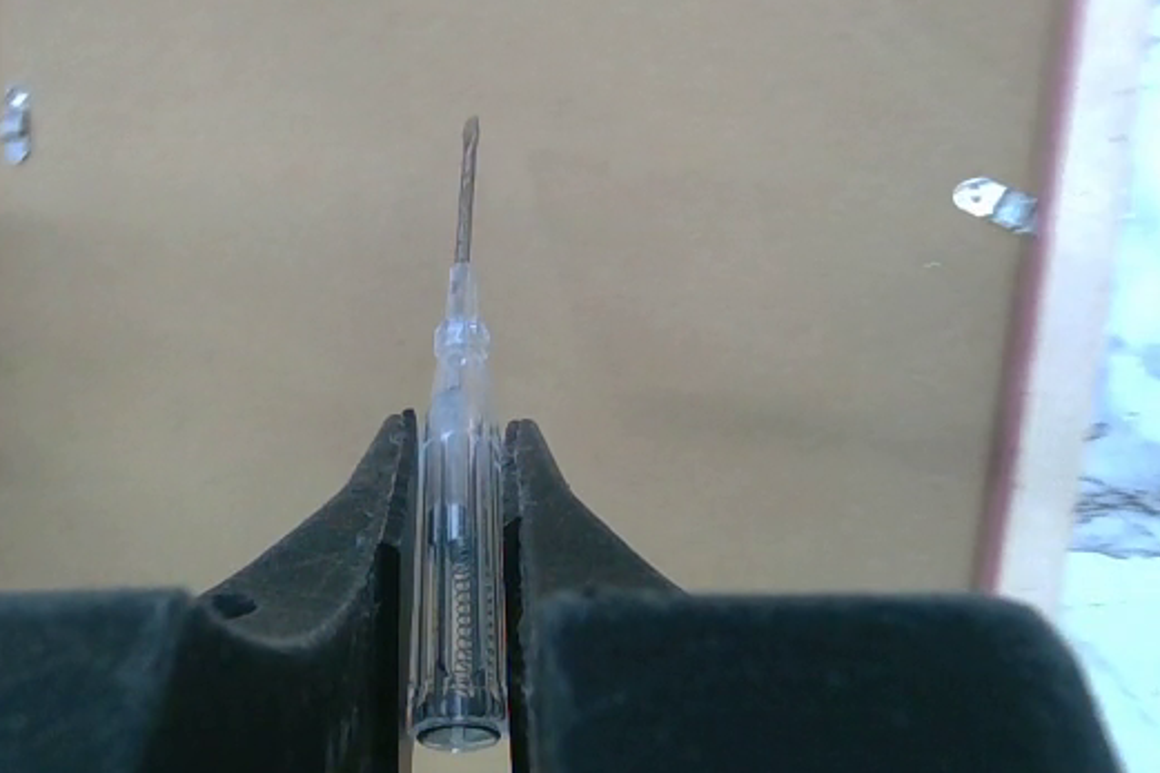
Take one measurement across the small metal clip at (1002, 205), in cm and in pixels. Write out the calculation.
True size ≈ 2.1 cm
Edges: (958, 186), (1036, 220)
Size in the image = √((1036 − 958)² + (220 − 186)²) = 85 px
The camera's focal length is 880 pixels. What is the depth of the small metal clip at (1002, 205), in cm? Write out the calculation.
Depth = focal length × true size ÷ size in the image = 880 × 2.1 ÷ 85 = 21.7 cm
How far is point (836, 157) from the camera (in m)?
0.225
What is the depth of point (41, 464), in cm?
27.3
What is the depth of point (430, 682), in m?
0.100
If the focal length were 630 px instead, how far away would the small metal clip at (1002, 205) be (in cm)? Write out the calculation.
Depth = focal length × true size ÷ size in the image = 630 × 2.1 ÷ 85 = 15.6 cm
